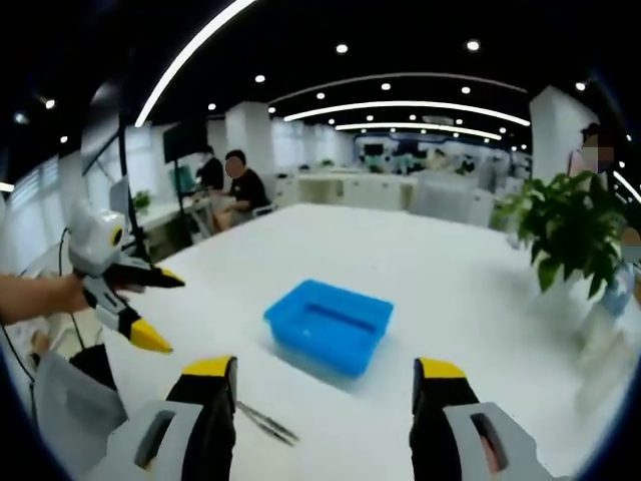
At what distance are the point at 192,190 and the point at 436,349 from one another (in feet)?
6.37

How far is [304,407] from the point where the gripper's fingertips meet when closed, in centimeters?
16.2

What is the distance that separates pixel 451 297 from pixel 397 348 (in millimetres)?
194

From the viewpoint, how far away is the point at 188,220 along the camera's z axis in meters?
1.85

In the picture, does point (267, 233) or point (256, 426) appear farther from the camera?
point (267, 233)

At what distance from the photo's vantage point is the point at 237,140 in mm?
3234

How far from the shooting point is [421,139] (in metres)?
4.47

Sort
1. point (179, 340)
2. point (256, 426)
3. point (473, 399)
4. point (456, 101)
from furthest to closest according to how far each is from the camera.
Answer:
point (456, 101)
point (179, 340)
point (256, 426)
point (473, 399)

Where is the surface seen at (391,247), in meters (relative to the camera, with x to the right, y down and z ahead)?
(0.207, -0.024, 0.630)

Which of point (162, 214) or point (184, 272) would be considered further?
point (162, 214)

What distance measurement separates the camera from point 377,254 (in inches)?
23.33

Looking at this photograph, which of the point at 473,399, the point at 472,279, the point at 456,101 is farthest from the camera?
the point at 456,101

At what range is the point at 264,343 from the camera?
1.049 feet

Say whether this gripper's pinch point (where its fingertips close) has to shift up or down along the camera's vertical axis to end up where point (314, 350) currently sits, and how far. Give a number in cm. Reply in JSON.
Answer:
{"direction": "down", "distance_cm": 7.2}

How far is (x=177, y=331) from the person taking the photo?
1.081ft

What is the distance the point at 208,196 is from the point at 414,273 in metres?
2.19

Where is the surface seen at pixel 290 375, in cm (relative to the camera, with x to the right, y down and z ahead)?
(-4.6, 17.1, 26.5)

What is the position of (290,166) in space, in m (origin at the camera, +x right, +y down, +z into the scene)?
(-0.821, -2.209, 4.960)

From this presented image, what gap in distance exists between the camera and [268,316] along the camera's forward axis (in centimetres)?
30.6

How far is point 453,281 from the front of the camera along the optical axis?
44.4cm

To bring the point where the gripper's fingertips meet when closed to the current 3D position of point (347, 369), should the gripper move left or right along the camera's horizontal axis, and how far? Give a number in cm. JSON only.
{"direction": "right", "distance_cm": 2.8}

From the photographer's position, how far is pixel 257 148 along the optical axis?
3.40 m

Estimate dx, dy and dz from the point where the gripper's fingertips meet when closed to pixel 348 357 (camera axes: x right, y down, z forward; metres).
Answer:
(0.026, 0.066, 0.116)

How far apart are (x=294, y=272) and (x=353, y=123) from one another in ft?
19.88

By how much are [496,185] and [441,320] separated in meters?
2.88

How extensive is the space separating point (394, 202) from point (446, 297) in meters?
2.17

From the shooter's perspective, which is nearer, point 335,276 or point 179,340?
point 179,340
